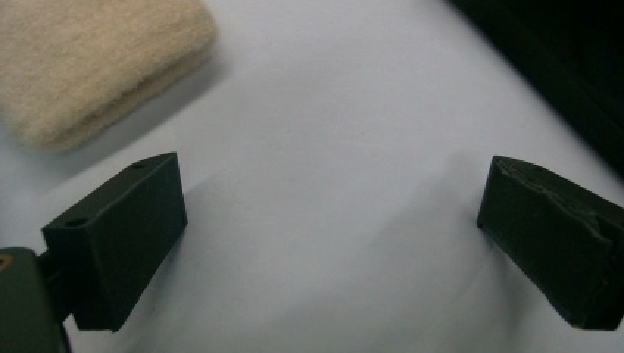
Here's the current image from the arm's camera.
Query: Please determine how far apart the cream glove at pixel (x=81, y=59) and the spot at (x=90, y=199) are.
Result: around 5.6cm
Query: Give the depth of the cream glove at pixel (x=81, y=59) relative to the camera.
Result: around 9.5cm
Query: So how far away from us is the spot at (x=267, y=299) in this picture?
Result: around 8.9cm
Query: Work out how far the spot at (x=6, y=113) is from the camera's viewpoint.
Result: around 9.4cm
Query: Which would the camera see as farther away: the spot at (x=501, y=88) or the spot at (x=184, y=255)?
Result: the spot at (x=501, y=88)
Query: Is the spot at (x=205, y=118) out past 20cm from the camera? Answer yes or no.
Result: no
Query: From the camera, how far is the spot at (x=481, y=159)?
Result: around 10.9cm
